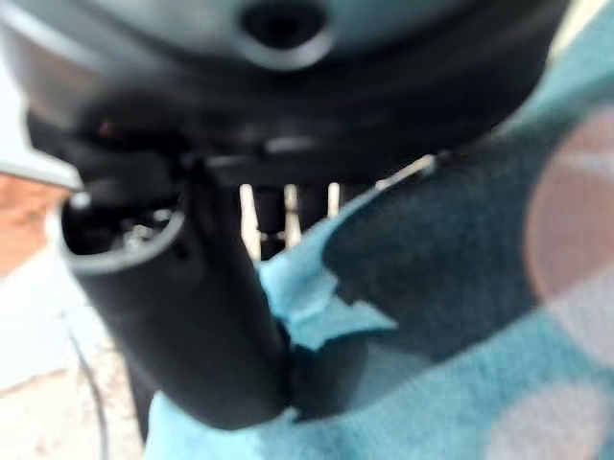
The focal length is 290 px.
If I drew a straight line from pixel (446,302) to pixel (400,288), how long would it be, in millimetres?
about 14 mm
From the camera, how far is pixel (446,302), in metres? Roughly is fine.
about 0.09 m
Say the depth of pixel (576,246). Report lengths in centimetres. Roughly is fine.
about 8 cm
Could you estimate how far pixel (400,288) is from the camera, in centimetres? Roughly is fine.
about 9 cm
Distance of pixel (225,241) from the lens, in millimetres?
about 67 mm
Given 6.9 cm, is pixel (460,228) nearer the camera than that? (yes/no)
no
